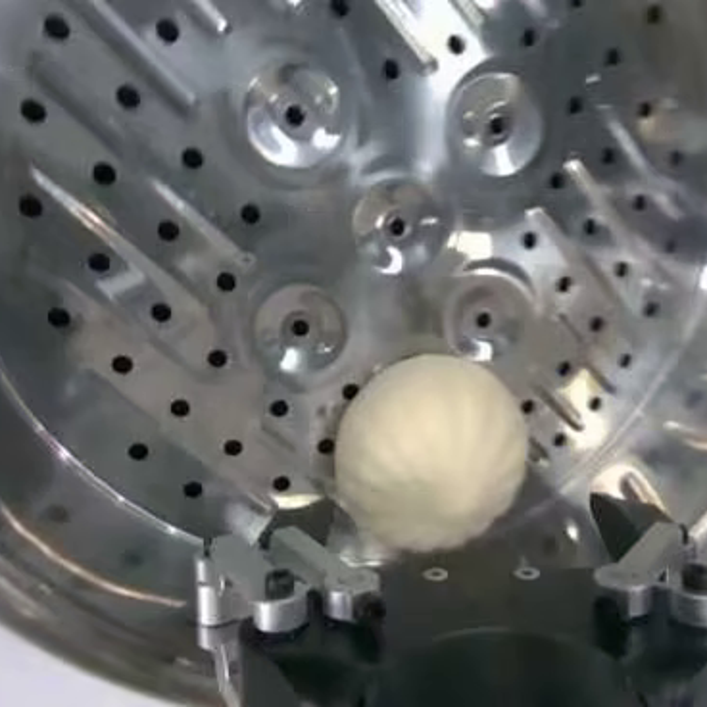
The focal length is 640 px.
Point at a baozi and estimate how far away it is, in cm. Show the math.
Position in the image: (433, 460)
Edge pixels: (430, 354), (430, 552)
Size in the image = 552 - 354 = 198 px
Actual size: about 7.5 cm
Distance from the camera = focal length * actual size / size in the image = 640 * 7.5 / 198 = 24.2 cm
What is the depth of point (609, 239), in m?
0.264
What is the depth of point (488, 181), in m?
0.241
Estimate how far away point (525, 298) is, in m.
0.259
